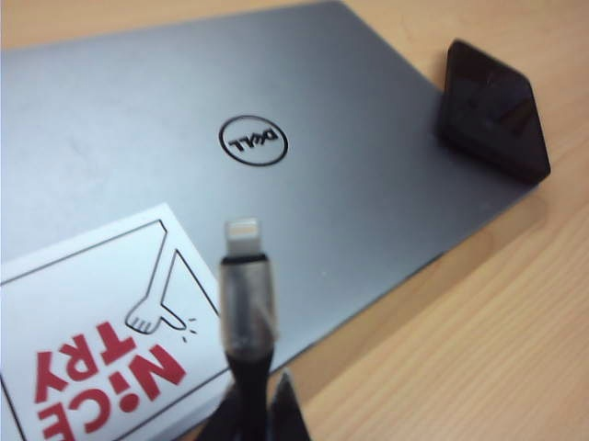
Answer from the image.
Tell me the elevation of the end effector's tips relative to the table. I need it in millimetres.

95mm

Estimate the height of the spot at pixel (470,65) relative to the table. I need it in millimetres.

23mm

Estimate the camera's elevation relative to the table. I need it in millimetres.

193mm

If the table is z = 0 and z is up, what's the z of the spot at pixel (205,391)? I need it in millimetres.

20mm

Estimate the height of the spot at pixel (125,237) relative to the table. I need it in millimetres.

21mm

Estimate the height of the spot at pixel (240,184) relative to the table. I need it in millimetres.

20mm

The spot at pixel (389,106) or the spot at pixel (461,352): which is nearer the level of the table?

the spot at pixel (461,352)

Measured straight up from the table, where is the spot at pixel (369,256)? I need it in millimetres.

19mm

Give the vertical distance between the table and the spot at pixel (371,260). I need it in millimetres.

19mm

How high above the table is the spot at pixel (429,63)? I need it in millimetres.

0mm

